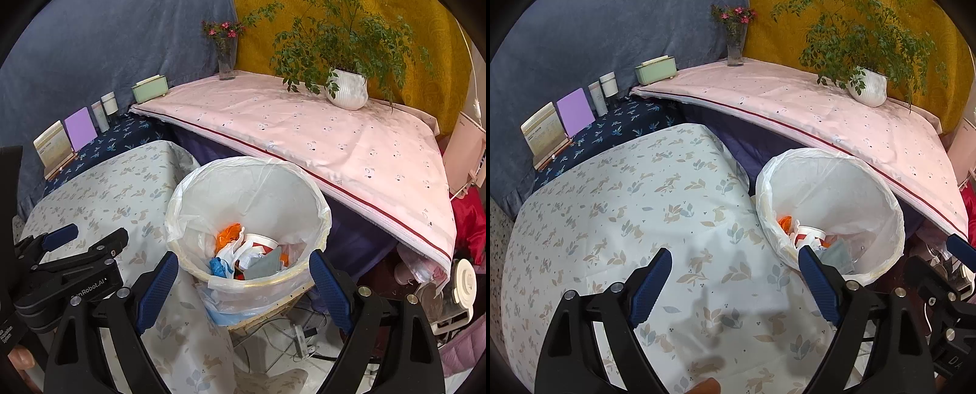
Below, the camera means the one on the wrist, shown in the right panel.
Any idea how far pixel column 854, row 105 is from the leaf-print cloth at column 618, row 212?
approximately 0.703 meters
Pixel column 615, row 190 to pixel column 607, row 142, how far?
approximately 0.390 meters
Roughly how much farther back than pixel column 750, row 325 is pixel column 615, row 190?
approximately 0.141 meters
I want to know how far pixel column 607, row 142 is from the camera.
approximately 0.545 meters
